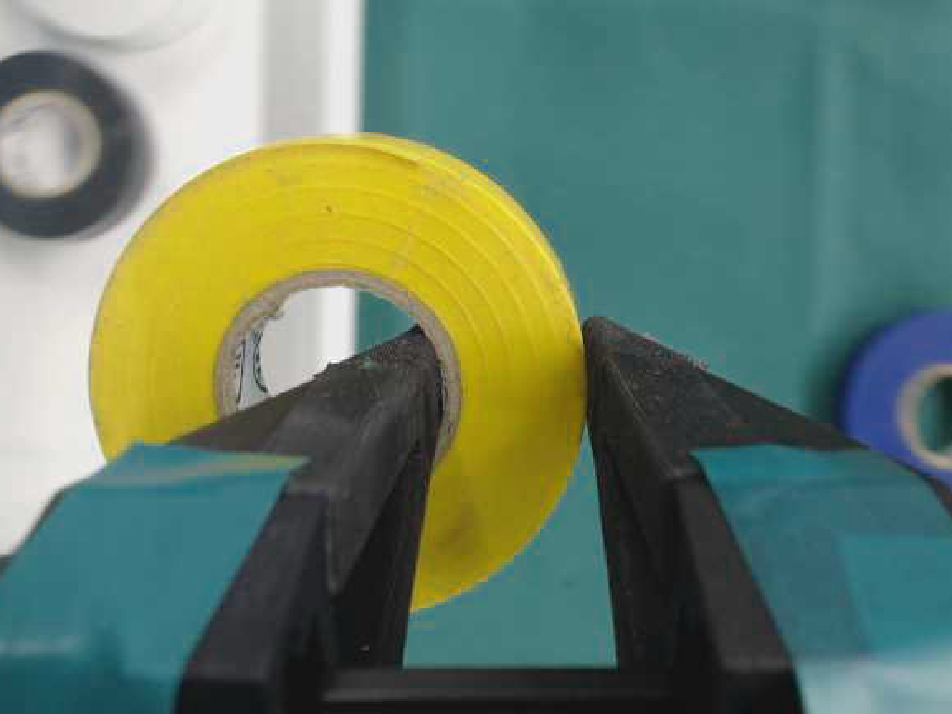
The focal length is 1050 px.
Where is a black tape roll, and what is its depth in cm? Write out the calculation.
Position in the image: (104, 189)
Opposite edges: (65, 57), (65, 235)
Span in pixels = 235 - 57 = 178 px
Physical span ≈ 6.3 cm
Depth = focal length · physical span / span in pixels = 1050 · 6.3 / 178 = 37.2 cm
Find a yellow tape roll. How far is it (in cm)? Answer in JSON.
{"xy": [387, 217], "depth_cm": 14.4}
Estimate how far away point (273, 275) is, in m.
0.15
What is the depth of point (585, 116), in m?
0.39
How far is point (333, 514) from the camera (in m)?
0.09
